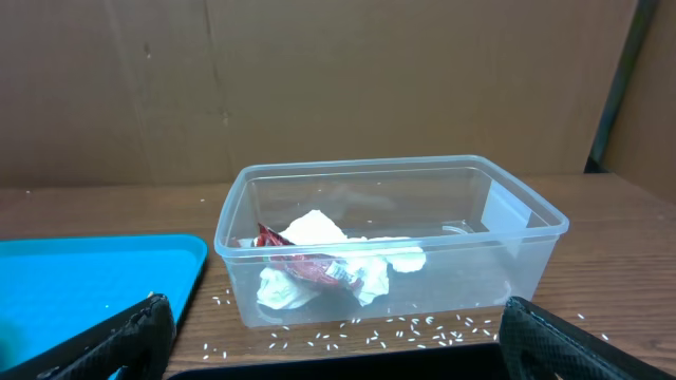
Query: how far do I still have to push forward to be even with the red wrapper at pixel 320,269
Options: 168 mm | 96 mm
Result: 168 mm
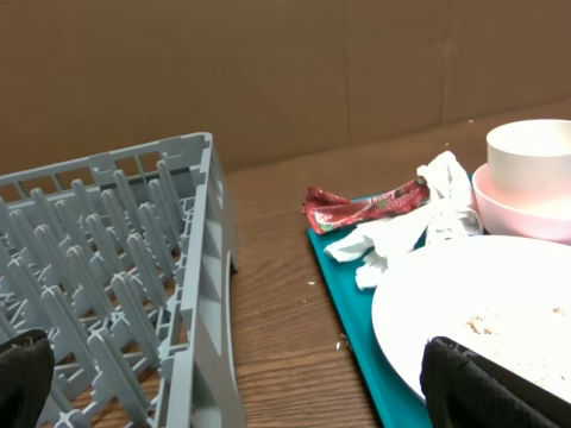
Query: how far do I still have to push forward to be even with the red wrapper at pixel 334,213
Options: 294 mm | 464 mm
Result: 294 mm
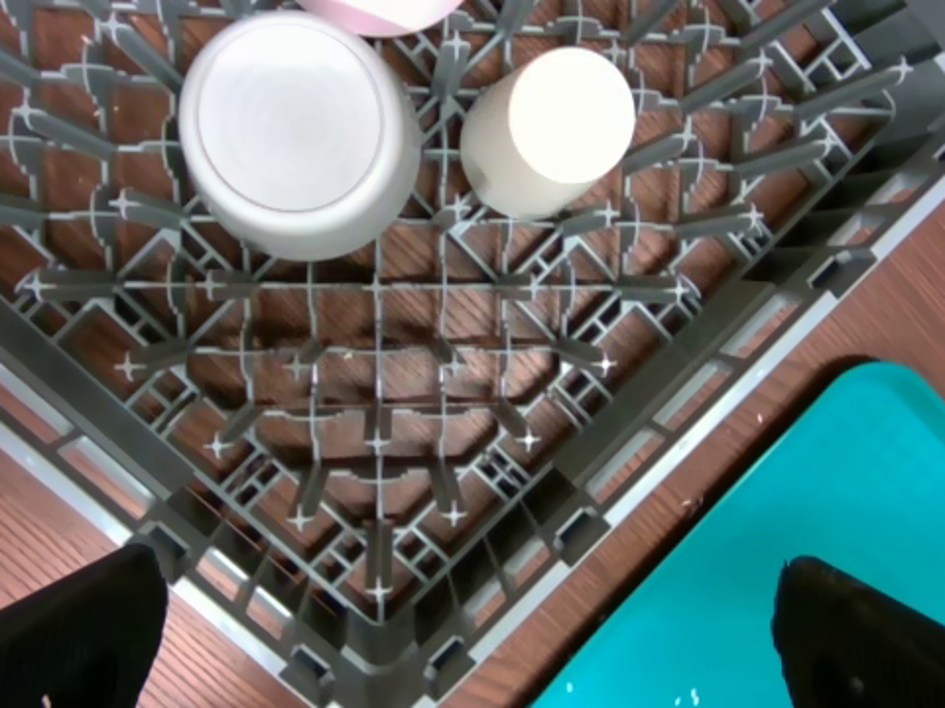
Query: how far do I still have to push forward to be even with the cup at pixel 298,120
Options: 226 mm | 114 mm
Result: 226 mm
